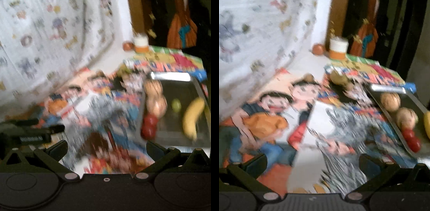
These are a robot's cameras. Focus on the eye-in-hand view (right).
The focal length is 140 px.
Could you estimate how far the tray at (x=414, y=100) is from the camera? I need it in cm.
44.1
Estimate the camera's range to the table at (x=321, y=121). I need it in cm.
27.0
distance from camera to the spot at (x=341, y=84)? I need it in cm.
43.3
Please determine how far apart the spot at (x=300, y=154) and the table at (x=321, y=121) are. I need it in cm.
8.6
